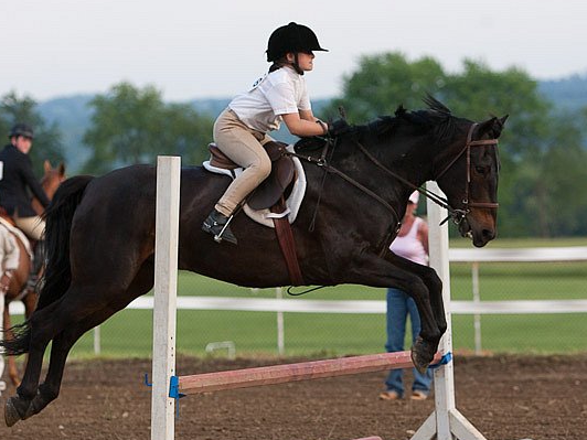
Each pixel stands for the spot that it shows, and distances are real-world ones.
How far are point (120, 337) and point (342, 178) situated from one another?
18691mm

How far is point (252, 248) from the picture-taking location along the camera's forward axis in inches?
265

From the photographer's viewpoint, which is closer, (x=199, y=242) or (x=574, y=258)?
(x=199, y=242)

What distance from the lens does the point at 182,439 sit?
9.07m

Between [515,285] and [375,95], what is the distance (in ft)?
131

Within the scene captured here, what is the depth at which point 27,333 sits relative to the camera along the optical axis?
7.21 m

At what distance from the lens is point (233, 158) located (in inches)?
269

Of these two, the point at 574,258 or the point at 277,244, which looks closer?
the point at 277,244

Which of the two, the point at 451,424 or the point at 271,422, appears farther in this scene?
the point at 271,422

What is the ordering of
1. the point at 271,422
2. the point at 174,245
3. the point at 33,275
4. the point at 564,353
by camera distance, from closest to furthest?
the point at 174,245 → the point at 271,422 → the point at 33,275 → the point at 564,353

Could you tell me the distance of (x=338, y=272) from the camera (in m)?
6.68

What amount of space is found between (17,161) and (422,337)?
7163 mm

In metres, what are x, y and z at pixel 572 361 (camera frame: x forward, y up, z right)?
(14.44, -1.93, 3.80)

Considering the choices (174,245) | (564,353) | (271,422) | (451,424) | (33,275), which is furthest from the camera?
(564,353)

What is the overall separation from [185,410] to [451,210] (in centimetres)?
504

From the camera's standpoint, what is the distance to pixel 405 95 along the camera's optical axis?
76.6m

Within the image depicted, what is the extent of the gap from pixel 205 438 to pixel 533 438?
2757 millimetres

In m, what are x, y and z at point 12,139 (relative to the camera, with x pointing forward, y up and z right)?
(12.66, 0.95, -3.33)

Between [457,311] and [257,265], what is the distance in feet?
27.0

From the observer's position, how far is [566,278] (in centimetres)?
4508

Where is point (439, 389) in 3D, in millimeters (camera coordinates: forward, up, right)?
(7826, -1256, 1080)

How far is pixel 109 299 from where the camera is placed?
22.8ft

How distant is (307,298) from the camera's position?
32.9m
